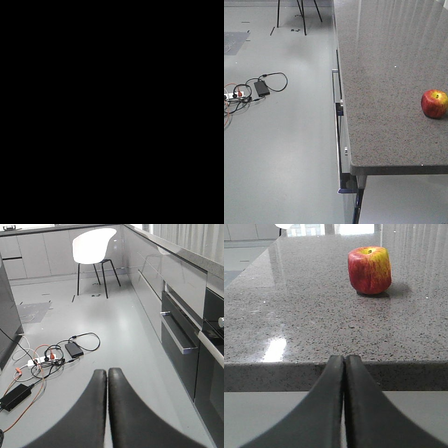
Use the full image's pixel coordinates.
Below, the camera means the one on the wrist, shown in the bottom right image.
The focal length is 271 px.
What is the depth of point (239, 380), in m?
0.293
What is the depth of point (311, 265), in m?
0.556
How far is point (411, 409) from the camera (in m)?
0.304
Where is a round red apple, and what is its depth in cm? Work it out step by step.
Position in the image: (368, 270)
Edges: (368, 246), (370, 294)
Size in the image = √((370 - 368)² + (294 - 246)²) = 48 px
Actual size ≈ 7.4 cm
Distance = focal length · actual size / size in the image = 271 · 7.4 / 48 = 41.8 cm
